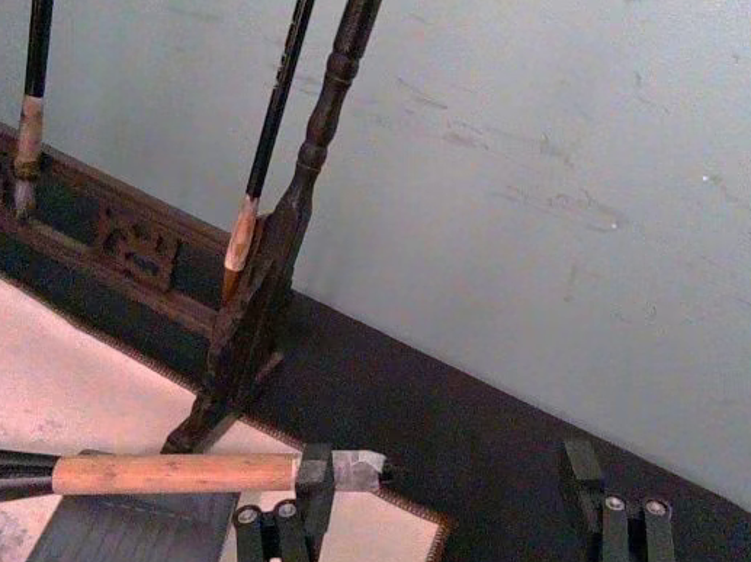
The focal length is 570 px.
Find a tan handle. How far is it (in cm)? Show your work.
Location: (265, 471)
Edge pixels: (175, 454), (176, 492)
Span in the image = √((176 - 175)² + (492 - 454)²) = 38 px
Physical span ≈ 1.3 cm
Distance from the camera = focal length × physical span / span in the image = 570 × 1.3 / 38 = 19.5 cm
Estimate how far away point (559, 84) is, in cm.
37.0
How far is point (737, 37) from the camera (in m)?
0.334
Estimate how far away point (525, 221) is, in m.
0.407
